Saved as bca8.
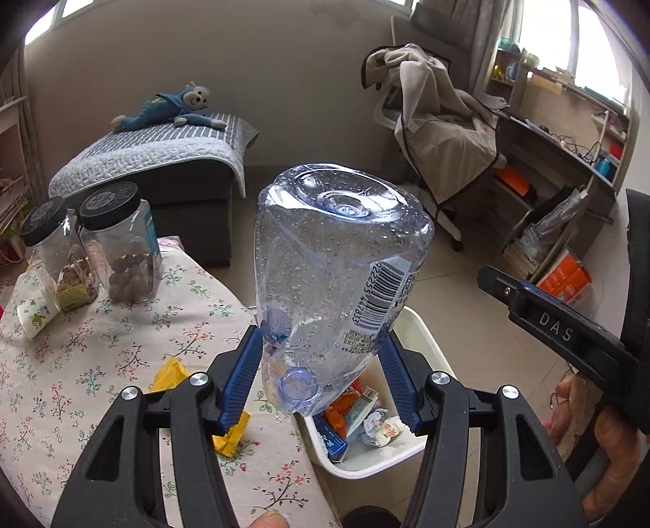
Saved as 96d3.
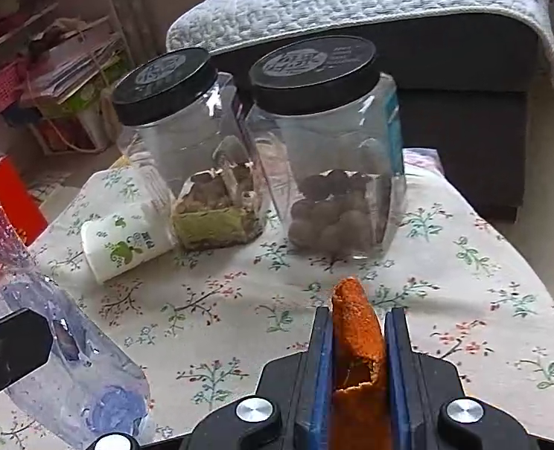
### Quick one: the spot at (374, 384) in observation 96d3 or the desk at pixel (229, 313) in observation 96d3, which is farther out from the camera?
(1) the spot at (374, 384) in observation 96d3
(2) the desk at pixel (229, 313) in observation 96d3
2

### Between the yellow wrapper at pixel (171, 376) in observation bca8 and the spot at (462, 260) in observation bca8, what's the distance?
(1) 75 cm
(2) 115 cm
2

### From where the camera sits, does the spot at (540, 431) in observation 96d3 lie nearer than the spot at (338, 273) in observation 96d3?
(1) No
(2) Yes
2

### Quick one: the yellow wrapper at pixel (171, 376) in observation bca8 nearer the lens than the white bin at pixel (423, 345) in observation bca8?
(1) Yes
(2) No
1

